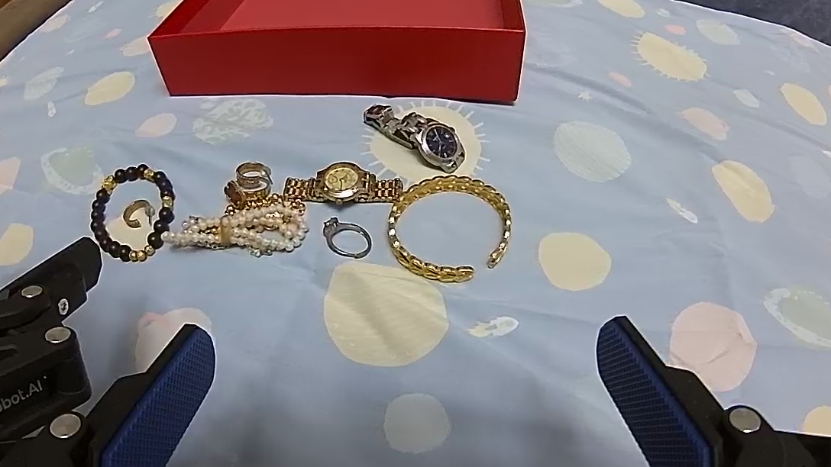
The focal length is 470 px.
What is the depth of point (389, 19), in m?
0.357
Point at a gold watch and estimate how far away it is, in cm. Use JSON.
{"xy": [342, 183], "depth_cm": 22.7}
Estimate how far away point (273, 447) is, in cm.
15.1
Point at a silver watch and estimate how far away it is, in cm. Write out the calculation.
Position in the image: (421, 135)
Opposite edges: (377, 104), (463, 162)
Apparent size = √((463 - 377)² + (162 - 104)²) = 104 px
True size ≈ 5.9 cm
Depth = focal length · true size / apparent size = 470 · 5.9 / 104 = 26.7 cm
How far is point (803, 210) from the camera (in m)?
0.215
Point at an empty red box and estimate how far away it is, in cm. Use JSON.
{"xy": [341, 65], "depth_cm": 27.3}
